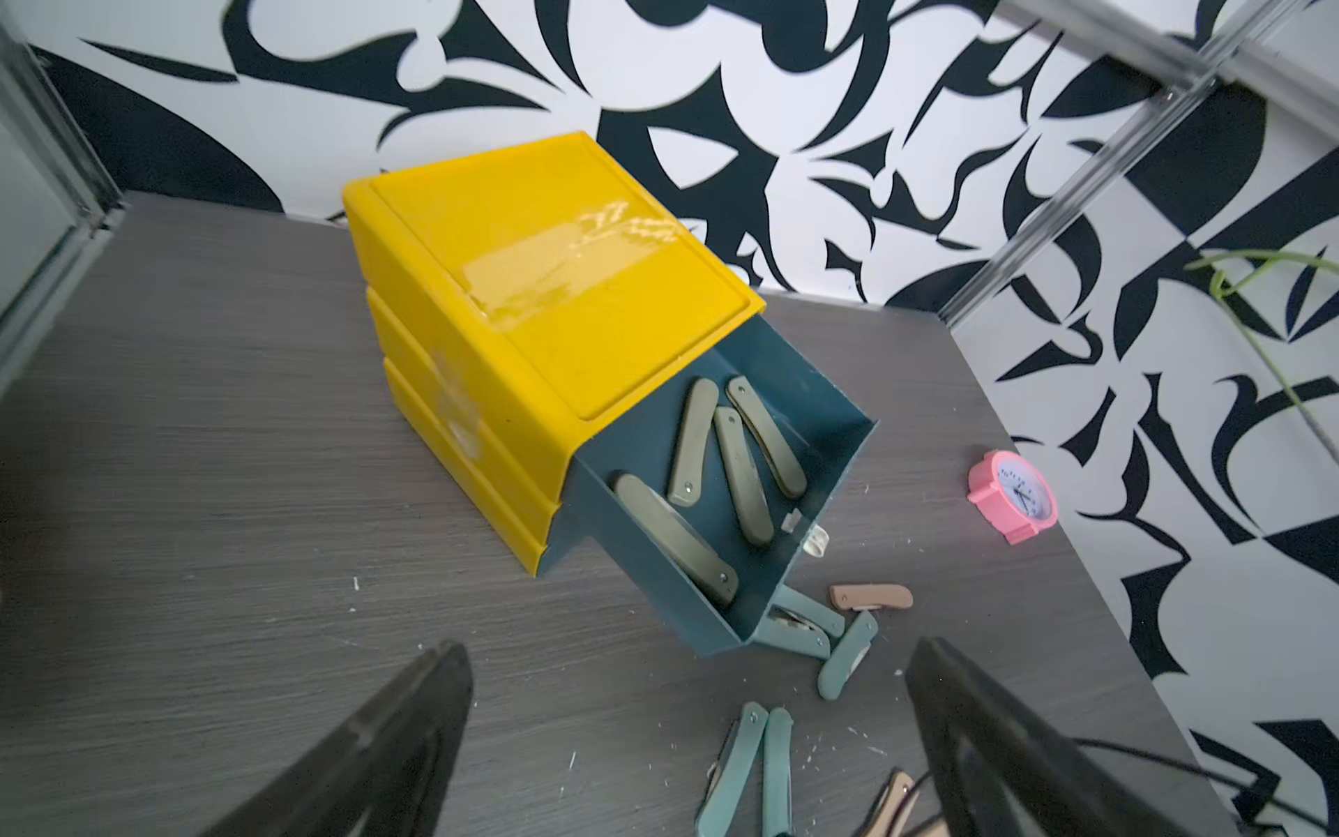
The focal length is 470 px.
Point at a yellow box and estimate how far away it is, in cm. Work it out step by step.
Location: (546, 294)
Opposite edges: (372, 178), (622, 414)
Span in pixels = sqrt((622 - 372)^2 + (414 - 178)^2) = 344 px
True span: about 19.8 cm
Depth = focal length * true span / span in pixels = 470 * 19.8 / 344 = 27.1 cm
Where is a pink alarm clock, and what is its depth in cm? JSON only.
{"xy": [1011, 495], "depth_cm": 62.6}
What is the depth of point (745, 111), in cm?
55.1
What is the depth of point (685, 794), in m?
0.358
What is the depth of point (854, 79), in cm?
54.5
